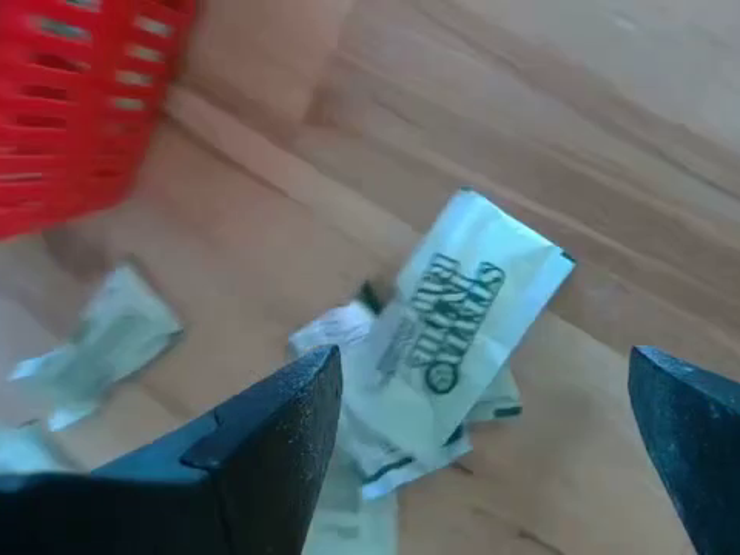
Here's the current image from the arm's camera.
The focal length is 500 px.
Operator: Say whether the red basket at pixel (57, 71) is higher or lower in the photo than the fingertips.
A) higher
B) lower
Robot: A) higher
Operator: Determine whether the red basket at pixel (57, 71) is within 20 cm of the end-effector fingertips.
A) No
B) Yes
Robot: B) Yes
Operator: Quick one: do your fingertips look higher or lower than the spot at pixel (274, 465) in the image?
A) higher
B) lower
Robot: A) higher
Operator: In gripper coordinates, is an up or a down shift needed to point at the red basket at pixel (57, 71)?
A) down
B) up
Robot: B) up
